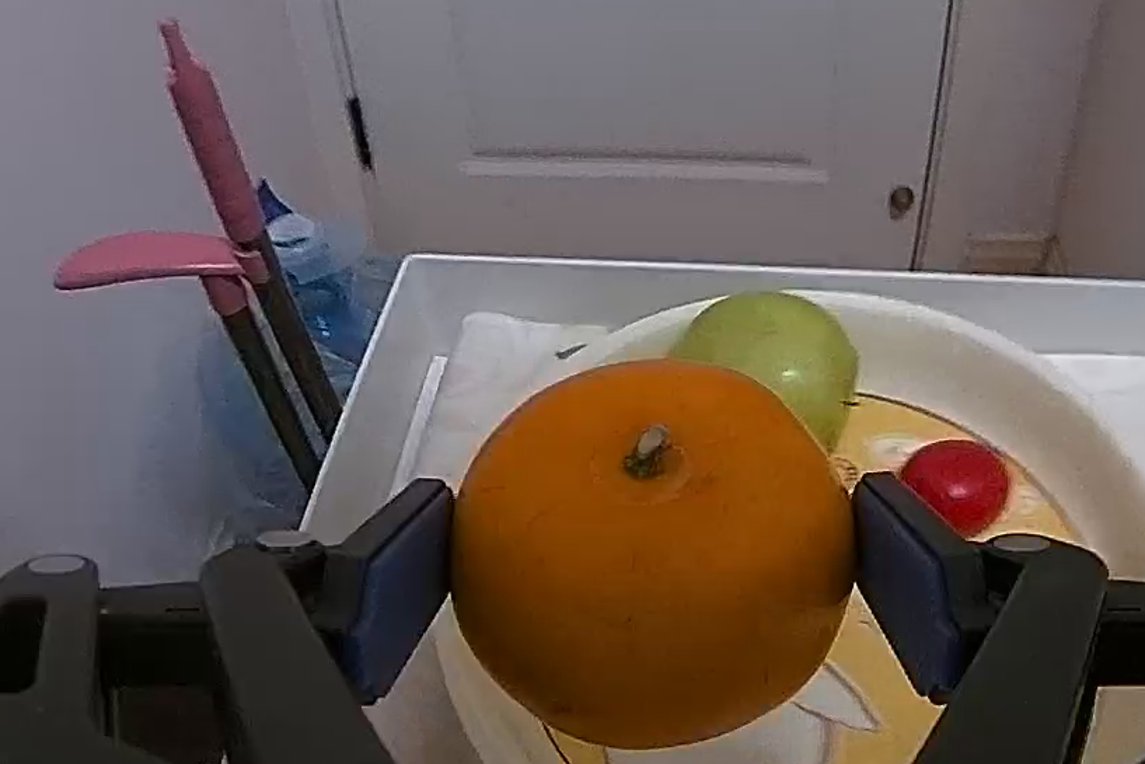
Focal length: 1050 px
[request] Estimate the orange at column 650, row 533's real width, not how big it looks in the image.
1. 36 mm
2. 54 mm
[reply] 2.
[request] How far off is the green fruit at column 775, row 338 from the red cherry tomato at column 962, row 477?
1. 39 mm
2. 67 mm
3. 23 mm
[reply] 2.
[request] Depth of the orange at column 650, row 533 from the viewer?
1. 72 mm
2. 397 mm
3. 225 mm
4. 127 mm
[reply] 4.
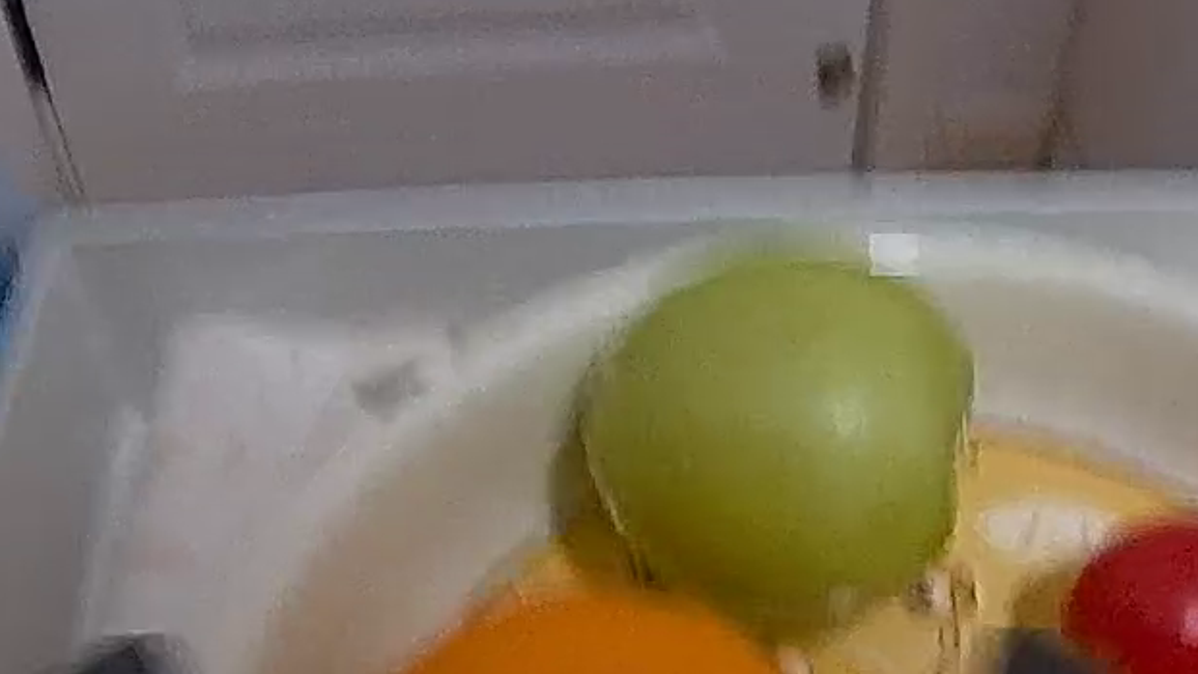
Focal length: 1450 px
[request] Estimate the green fruit at column 773, row 423's real width, not how big it looks in the image.
1. 86 mm
2. 55 mm
[reply] 2.
[request] How far off is the red cherry tomato at column 1171, row 607 from the green fruit at column 773, row 423?
1. 66 mm
2. 117 mm
[reply] 1.
[request] Depth of the red cherry tomato from the viewer?
1. 80 mm
2. 124 mm
3. 193 mm
[reply] 3.
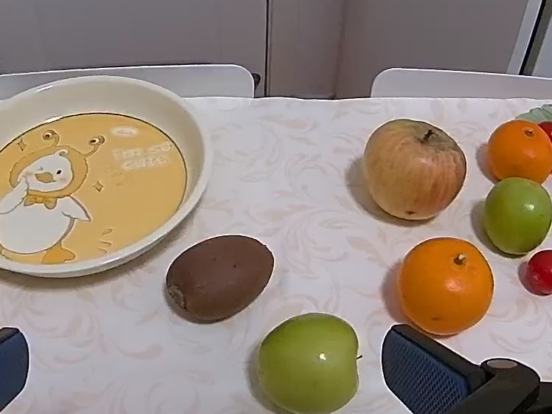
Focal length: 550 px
[request] Estimate the kiwi's real width, not how big it looks in the image.
1. 48 mm
2. 74 mm
[reply] 1.
[request] How far off is the kiwi at column 222, row 274 from the green apple at column 308, row 353?
1. 36 mm
2. 76 mm
[reply] 2.
[request] Depth of the kiwi from the viewer?
1. 321 mm
2. 149 mm
3. 32 mm
4. 69 mm
[reply] 1.
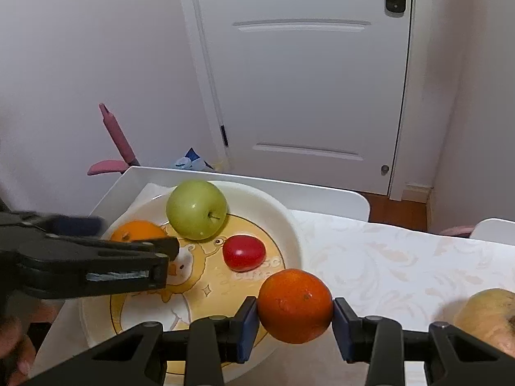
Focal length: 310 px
[request] Estimate the red tomato at column 244, row 252's real width, not how big it looks in the image.
1. 78 mm
2. 172 mm
3. 36 mm
4. 376 mm
[reply] 3.
[request] How far off is the red tomato at column 244, row 252 from the round green apple at column 196, row 208?
1. 279 mm
2. 612 mm
3. 58 mm
4. 127 mm
[reply] 3.
[request] Depth of the round green apple at column 196, row 208 from the viewer?
1. 257 mm
2. 180 mm
[reply] 1.
